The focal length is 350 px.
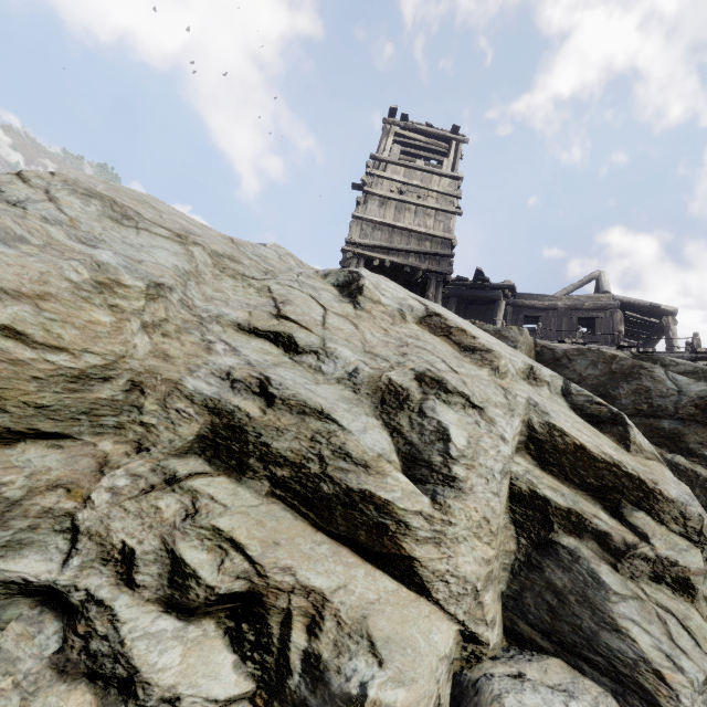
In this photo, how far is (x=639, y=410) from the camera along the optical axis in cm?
547

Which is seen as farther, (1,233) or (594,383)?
(594,383)

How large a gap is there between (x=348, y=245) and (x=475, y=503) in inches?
419

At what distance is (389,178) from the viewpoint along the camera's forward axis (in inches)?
495

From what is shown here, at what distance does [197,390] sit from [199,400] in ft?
0.25

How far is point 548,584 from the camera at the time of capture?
3119 millimetres

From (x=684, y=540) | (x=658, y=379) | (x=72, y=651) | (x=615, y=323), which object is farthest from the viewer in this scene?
(x=615, y=323)

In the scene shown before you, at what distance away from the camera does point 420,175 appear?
12.8 metres

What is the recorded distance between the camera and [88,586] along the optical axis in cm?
197

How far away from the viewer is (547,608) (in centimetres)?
306

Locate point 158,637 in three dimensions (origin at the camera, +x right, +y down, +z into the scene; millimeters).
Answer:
(-1082, 1579, 1962)

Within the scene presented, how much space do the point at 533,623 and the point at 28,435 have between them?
4024 millimetres

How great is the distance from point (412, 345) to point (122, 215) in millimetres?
2916

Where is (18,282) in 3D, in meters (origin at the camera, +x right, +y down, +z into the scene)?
(-1.80, -0.38, 1.90)

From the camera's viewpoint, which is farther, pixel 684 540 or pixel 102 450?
pixel 684 540

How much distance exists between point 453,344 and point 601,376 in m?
3.55

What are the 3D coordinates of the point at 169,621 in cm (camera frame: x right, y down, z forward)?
(-106, 155, 204)

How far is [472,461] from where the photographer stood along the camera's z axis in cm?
285

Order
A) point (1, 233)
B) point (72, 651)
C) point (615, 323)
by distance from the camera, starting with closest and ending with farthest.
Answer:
point (72, 651), point (1, 233), point (615, 323)

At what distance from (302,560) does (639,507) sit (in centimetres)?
328

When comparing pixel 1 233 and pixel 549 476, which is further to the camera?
pixel 549 476

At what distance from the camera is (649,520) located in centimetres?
334

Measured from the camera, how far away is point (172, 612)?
6.82 ft
